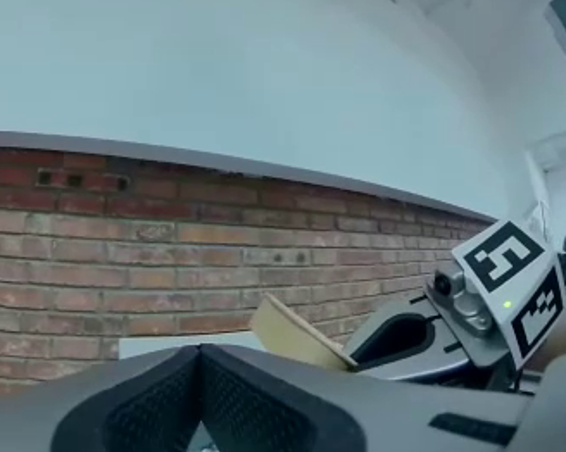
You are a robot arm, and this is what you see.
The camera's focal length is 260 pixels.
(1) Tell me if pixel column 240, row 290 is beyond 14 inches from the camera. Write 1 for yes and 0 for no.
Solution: 1
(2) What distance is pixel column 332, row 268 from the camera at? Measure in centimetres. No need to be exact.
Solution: 90
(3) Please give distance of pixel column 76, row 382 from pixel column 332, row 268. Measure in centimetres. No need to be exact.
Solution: 88
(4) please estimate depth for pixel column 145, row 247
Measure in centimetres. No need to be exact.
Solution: 56
